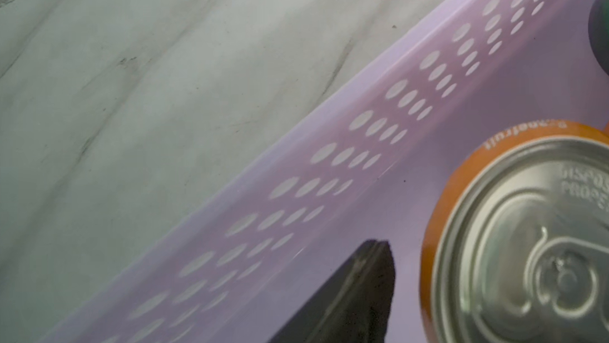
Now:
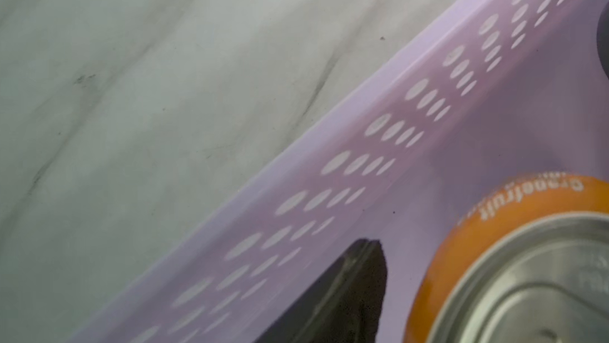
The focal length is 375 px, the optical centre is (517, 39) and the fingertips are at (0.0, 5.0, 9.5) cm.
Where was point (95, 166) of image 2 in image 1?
[137, 137]
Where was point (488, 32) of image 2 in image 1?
[490, 13]
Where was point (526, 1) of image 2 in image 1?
out of view
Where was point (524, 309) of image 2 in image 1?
[516, 209]
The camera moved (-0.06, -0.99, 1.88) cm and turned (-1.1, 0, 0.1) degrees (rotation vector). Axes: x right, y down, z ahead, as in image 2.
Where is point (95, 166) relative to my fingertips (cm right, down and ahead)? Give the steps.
Match in image 1: (137, 137)
Lens distortion: small
Corrected for the turn = (137, 137) rotated by (1.1, 0, -0.1) degrees = (139, 130)
Shift in x = 139 - 95 = 44 px
Pixels from centre = 139 - 517 = -378 px
Depth = (focal length · move right - pixels from centre · move ahead) / shift = (375 · (-0.06) - (-378) · 1.88) / 44 = (-22.5 - (-710.64)) / 44 = 688.14 / 44 = 15.6 cm
Right of the camera ≈ -17.6 cm
Down from the camera ≈ 5.0 cm
From the fingertips = (right, down, depth) - fingertips = (-17.6, 5.0, 15.6) - (0.0, 5.0, 9.5) = (-17.6, 0.0, 6.1) cm
Between the fingers? no
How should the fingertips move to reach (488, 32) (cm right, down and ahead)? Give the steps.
Match in image 1: (490, 13)
Lens distortion: small
Corrected for the turn = (490, 13) rotated by (1.1, 0, -0.1) degrees = (490, 6)
Shift in y = 6 - 32 = -26 px
Pixels from centre = 6 - 39 = -33 px
Depth = (focal length · move down - pixels from centre · move ahead) / shift = (375 · (-0.99) - (-33) · 1.88) / (-26) = (-371.25 - (-62.04)) / (-26) = -309.21 / (-26) = 11.9 cm
Right of the camera = (x - centre x) · depth / focal length = (488 - 517) · 11.9 / 375 = -0.9 cm
Down from the camera = (y - centre y) · depth / focal length = (32 - 39) · 11.9 / 375 = -0.2 cm
From the fingertips = (right, down, depth) - fingertips = (-0.9, -0.2, 11.9) - (0.0, 5.0, 9.5) = (-0.9, -5.2, 2.4) cm
Between the fingers? no
